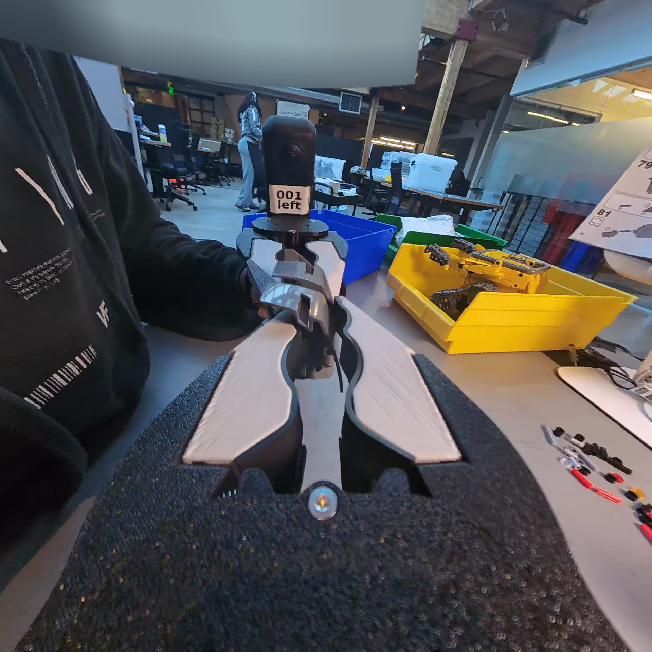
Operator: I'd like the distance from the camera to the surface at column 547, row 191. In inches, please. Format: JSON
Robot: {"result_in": 170.4}
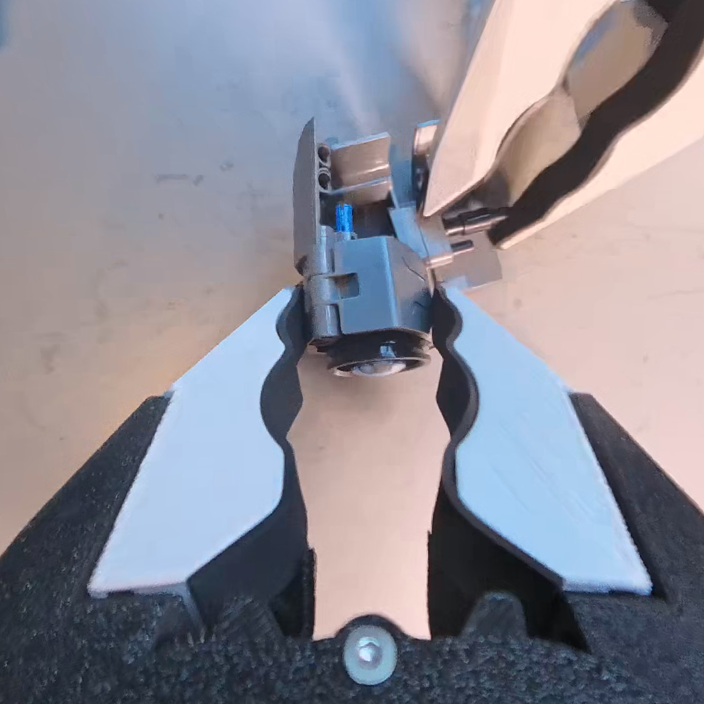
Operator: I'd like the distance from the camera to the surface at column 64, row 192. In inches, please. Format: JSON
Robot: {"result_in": 6.3}
